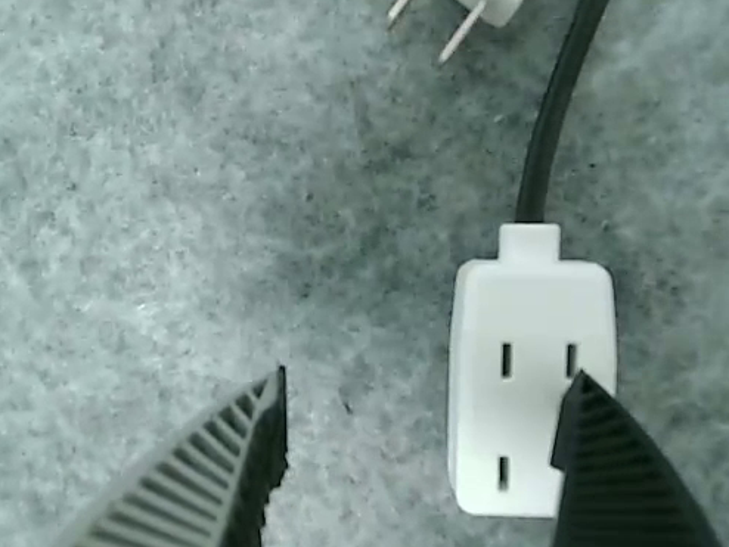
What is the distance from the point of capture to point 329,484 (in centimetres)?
14.9

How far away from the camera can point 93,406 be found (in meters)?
0.153

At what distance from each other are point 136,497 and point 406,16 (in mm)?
105

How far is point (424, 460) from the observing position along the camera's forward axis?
0.480ft

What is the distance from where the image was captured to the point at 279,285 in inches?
5.75

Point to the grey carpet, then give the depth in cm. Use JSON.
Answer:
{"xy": [92, 155], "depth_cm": 14.8}

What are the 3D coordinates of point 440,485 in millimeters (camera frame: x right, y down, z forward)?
(17, 47, 146)

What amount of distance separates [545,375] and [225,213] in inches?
2.95

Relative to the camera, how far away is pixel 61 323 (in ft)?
0.498

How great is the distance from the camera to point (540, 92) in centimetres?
13.7

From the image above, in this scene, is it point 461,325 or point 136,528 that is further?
point 461,325

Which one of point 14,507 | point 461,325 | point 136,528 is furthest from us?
point 14,507

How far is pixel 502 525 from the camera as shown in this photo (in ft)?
0.477

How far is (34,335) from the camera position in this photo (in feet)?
0.500

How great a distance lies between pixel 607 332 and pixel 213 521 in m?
0.078

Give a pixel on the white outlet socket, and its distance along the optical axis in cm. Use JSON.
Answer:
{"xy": [530, 363], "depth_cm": 12.4}

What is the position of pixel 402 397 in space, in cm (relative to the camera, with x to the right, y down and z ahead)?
(0.8, 2.7, 14.6)

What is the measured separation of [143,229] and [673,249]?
11.3 cm
